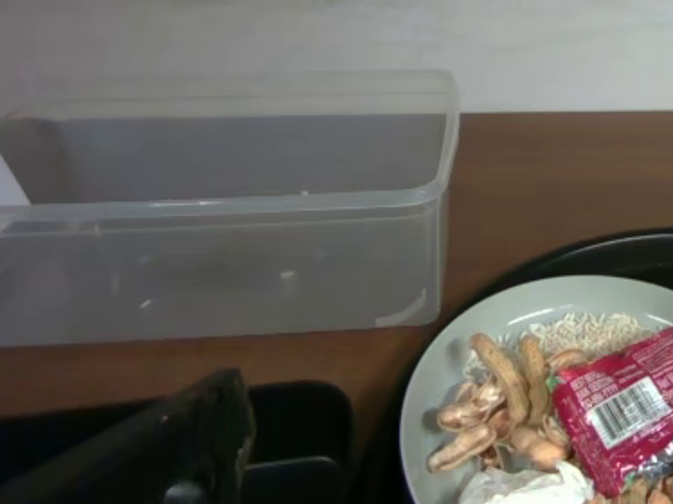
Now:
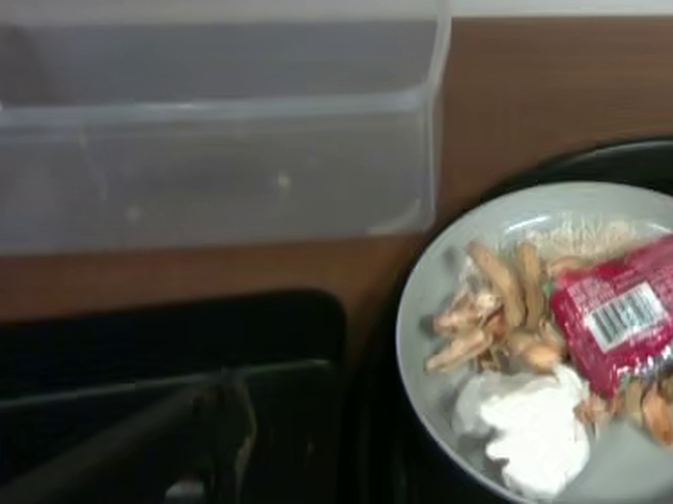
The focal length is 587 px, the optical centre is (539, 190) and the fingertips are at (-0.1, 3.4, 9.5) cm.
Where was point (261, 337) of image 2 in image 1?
[266, 432]
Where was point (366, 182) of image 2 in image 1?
[374, 276]
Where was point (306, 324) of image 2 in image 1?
[311, 419]
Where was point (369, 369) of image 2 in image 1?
[373, 466]
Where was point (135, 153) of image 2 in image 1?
[150, 248]
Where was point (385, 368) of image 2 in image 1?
[389, 465]
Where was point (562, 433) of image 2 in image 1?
out of view
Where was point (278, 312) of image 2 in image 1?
[284, 406]
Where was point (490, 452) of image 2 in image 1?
out of view
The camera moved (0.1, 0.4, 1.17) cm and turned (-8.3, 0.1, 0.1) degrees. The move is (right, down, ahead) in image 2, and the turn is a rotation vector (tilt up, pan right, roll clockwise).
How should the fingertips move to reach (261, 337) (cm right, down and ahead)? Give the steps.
Same point in image 1: (266, 432)
Lens distortion: small, but the point shifts too little to triangulate reliably
Estimated depth ≈ 25.9 cm
Right of the camera = (x - centre x) × depth / focal length = (261 - 539) × 25.9 / 587 = -12.3 cm
Down from the camera = (y - centre y) × depth / focal length = (337 - 190) × 25.9 / 587 = 6.5 cm
From the fingertips = (right, down, depth) - fingertips = (-12.3, 6.5, 25.9) - (-0.1, 3.4, 9.5) = (-12.2, 3.1, 16.4) cm
If I closed now, would that point be between the fingertips? no
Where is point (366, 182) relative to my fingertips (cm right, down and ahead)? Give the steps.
Same point in image 1: (374, 276)
Lens distortion: small
Without the rotation = (374, 276) rotated by (8.3, -0.1, -0.1) degrees = (375, 191)
Shift in x = 375 - 366 = 9 px, too small to triangulate
Estimated depth ≈ 30.5 cm
Right of the camera = (x - centre x) × depth / focal length = (366 - 539) × 30.5 / 587 = -9.0 cm
Down from the camera = (y - centre y) × depth / focal length = (182 - 190) × 30.5 / 587 = -0.4 cm
From the fingertips = (right, down, depth) - fingertips = (-9.0, -0.4, 30.5) - (-0.1, 3.4, 9.5) = (-8.9, -3.8, 21.0) cm
If I closed now, would that point be between the fingertips? no
